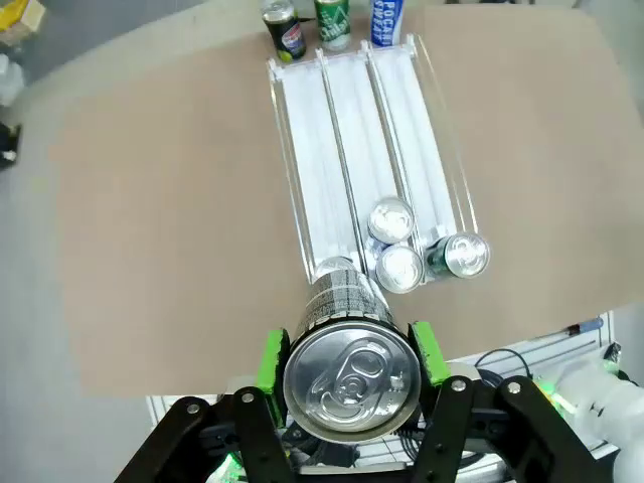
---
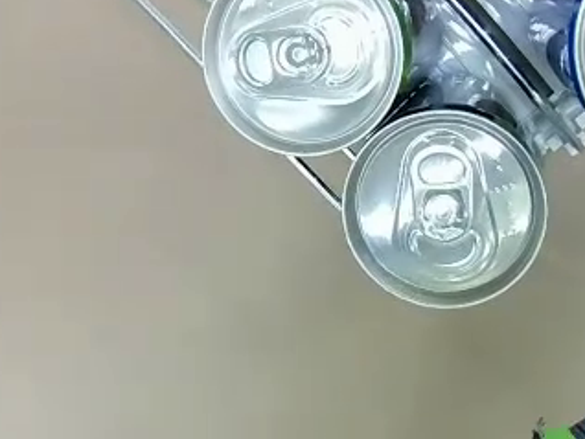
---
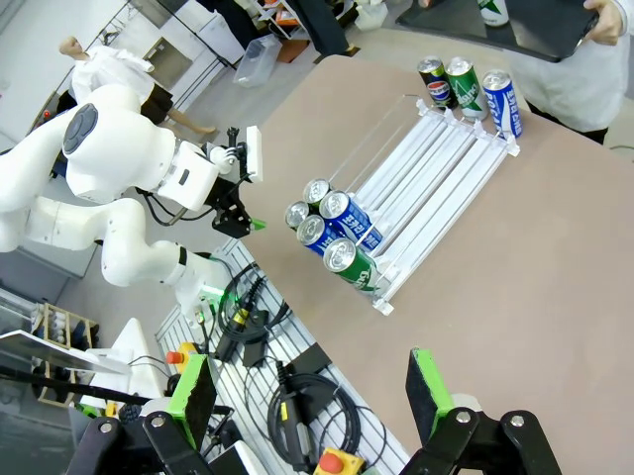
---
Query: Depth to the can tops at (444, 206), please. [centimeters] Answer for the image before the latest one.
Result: ~16.3 cm.
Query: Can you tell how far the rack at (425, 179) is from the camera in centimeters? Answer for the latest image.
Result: ~64.2 cm.
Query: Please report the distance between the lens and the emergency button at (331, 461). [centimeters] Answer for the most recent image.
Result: ~56.9 cm.
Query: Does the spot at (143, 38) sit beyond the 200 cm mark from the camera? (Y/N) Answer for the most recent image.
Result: Y.
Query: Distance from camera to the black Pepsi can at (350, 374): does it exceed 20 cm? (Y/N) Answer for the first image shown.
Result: N.
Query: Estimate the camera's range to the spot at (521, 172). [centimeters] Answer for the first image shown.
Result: ~51.4 cm.
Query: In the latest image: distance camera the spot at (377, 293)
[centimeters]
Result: ~57.4 cm.
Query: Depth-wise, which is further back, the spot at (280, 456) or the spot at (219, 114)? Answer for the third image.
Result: The spot at (219, 114).
